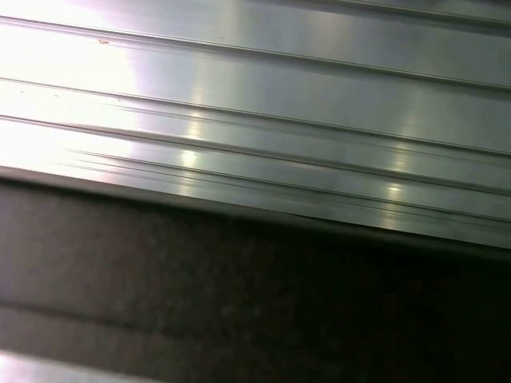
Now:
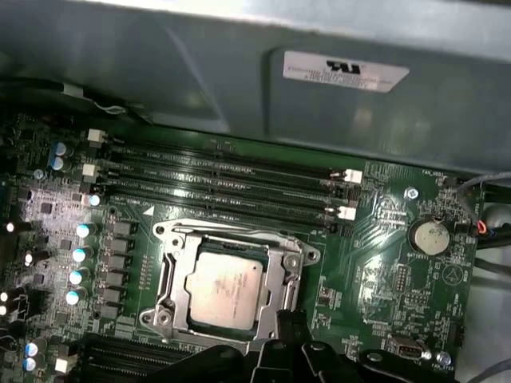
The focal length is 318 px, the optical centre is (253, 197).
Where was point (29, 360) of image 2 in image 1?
out of view
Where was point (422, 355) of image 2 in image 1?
out of view
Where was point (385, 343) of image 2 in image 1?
out of view
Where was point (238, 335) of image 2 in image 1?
out of view
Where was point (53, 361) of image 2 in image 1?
out of view
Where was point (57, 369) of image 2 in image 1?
out of view
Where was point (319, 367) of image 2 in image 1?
on the gripper
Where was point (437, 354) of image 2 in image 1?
out of view
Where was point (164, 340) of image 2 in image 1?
out of view
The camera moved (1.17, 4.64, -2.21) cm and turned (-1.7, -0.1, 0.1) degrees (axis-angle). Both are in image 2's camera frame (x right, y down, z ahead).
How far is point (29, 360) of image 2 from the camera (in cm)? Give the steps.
Same point in image 1: out of view, so can't triangulate
Depth by eye ≈ 19.0 cm
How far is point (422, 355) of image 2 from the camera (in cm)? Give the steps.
Same point in image 1: out of view, so can't triangulate
Depth by eye ≈ 17.5 cm
